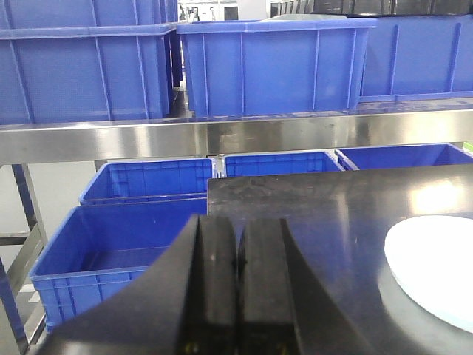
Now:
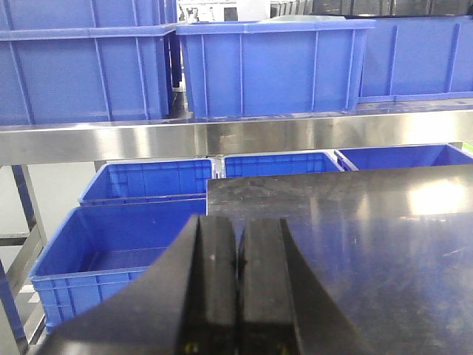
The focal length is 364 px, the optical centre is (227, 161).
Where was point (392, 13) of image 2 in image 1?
[393, 12]
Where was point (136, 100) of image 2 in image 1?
[136, 100]
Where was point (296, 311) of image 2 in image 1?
on the gripper
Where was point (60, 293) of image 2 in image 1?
[60, 293]
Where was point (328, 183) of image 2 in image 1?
[329, 183]
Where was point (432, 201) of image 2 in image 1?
[433, 201]
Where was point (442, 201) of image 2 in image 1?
[443, 201]
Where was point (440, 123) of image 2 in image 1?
[442, 122]
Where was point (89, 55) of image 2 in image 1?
[89, 54]
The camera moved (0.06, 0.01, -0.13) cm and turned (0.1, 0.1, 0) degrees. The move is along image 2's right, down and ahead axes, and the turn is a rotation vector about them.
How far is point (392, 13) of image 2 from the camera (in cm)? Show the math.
Same point in image 1: (393, 12)
Lens distortion: small
Without the rotation = (393, 12) rotated by (-0.1, -0.1, 0) degrees = (392, 13)
Disparity in x = 392 - 392 = 0 px, too small to triangulate
Depth ≈ 72.0 cm
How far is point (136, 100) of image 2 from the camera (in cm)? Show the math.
Same point in image 1: (136, 100)
Lens distortion: small
Without the rotation = (136, 100) rotated by (-0.1, -0.1, 0) degrees = (135, 101)
Disparity in x = 135 - 136 = -1 px, too small to triangulate
Depth ≈ 65.0 cm
